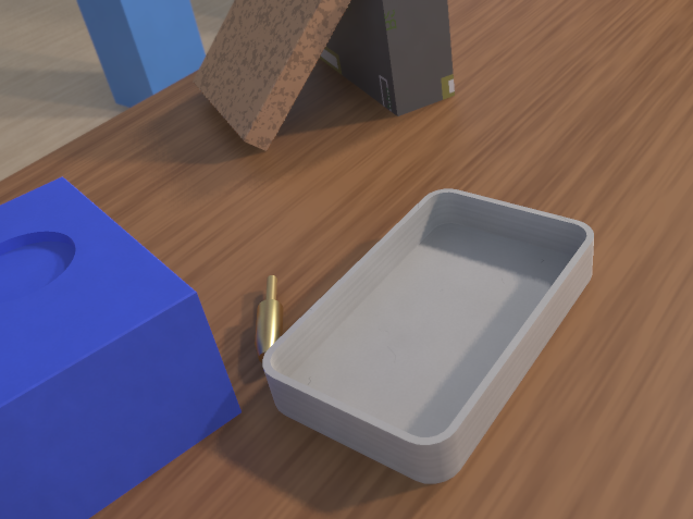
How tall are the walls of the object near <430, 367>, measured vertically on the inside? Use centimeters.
1.5 centimetres
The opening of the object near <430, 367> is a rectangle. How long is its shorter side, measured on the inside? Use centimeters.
6.4 centimetres
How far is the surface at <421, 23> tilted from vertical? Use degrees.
0 deg
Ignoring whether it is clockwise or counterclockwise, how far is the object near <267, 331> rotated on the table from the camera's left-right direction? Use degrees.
87 deg
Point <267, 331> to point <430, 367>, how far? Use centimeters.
5.8 centimetres
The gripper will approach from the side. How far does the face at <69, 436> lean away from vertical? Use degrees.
0 deg
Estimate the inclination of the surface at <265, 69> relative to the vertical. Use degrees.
44 deg
